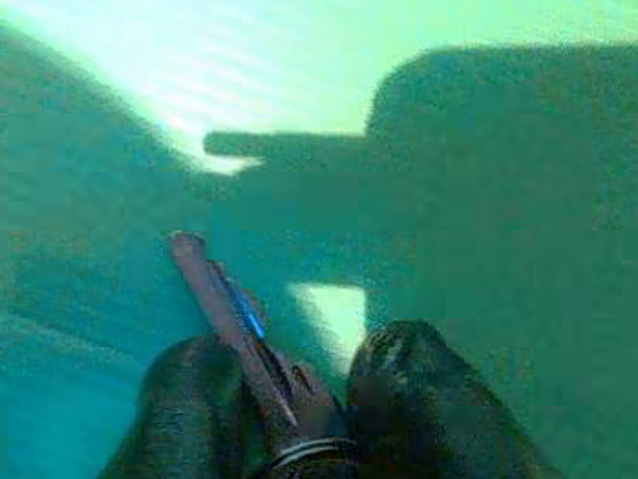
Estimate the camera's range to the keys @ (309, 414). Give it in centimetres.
10.3 cm.
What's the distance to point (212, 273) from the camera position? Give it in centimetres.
10.3 cm.
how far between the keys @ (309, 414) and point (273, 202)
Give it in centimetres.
3.1 cm.
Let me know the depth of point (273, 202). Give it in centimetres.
10.8 cm.
